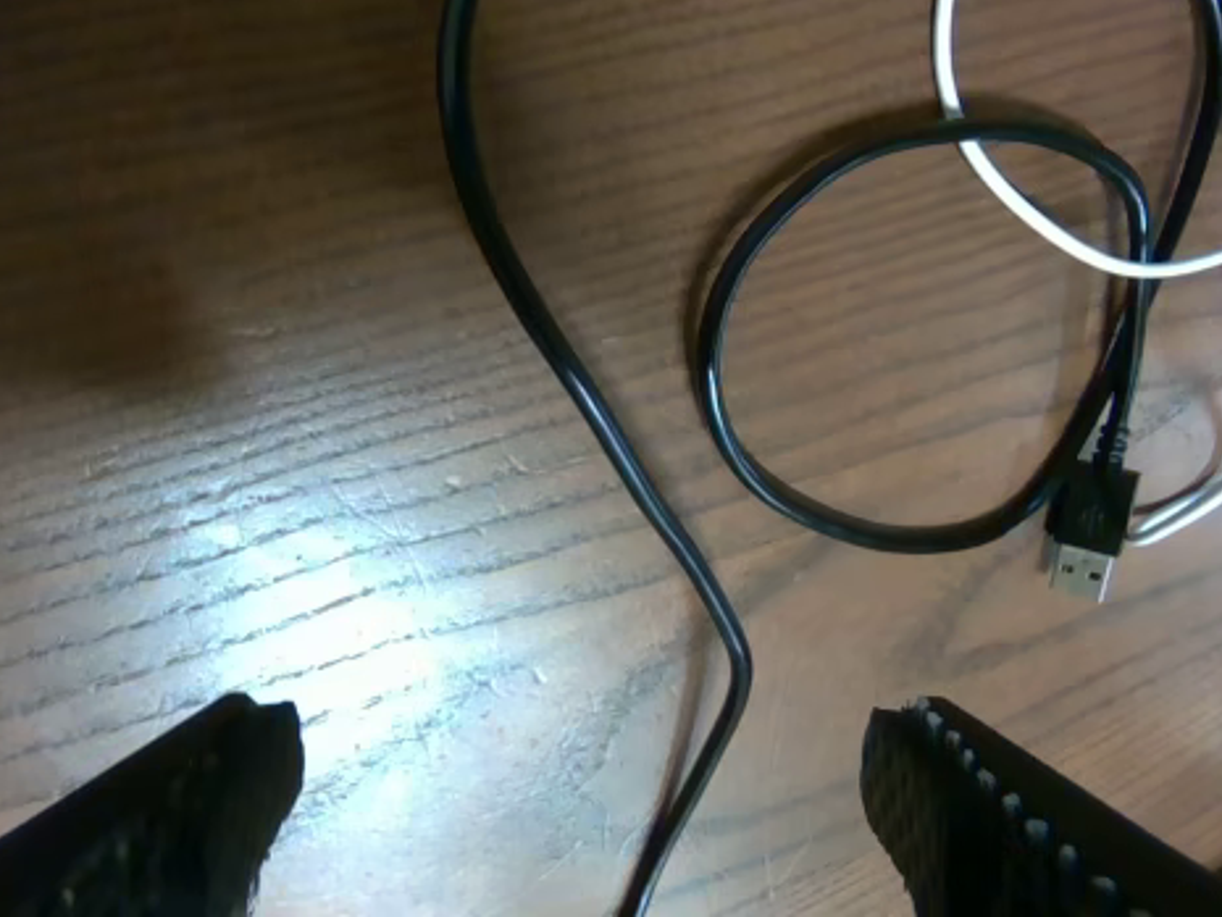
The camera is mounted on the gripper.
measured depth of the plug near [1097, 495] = 8 inches.
